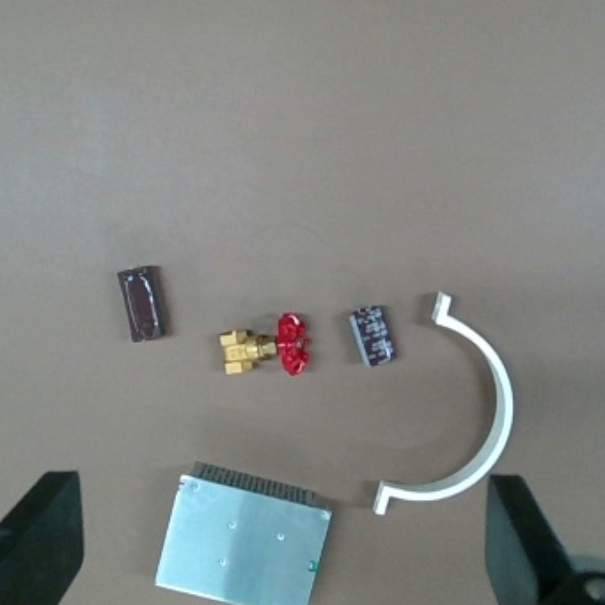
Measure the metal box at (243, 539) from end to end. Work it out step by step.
Real size: about 12.9 cm
Endpoints: (171, 522), (321, 559)
Apparent size = sqrt((321 - 171)^2 + (559 - 522)^2) = 154 px
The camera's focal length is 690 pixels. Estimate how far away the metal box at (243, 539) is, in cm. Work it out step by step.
Distance = focal length * real size / apparent size = 690 * 12.9 / 154 = 57.8 cm
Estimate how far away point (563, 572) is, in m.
0.114
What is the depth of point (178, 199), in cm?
60.1
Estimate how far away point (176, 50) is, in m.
0.597
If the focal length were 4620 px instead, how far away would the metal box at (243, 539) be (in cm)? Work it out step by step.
Distance = focal length * real size / apparent size = 4620 * 12.9 / 154 = 387.0 cm
